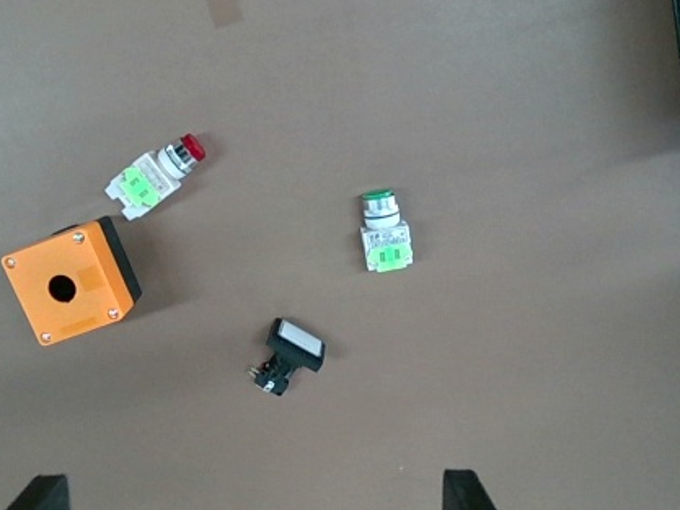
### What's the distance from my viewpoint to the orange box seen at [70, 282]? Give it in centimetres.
Close to 48.2 cm.

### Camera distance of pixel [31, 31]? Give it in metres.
0.485 m or so.

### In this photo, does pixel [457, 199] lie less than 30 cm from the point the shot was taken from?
no

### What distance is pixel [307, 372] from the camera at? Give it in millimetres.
Around 566 mm.

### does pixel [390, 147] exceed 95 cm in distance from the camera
no

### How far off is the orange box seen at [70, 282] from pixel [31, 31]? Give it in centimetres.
Around 20.3 cm, point to point.

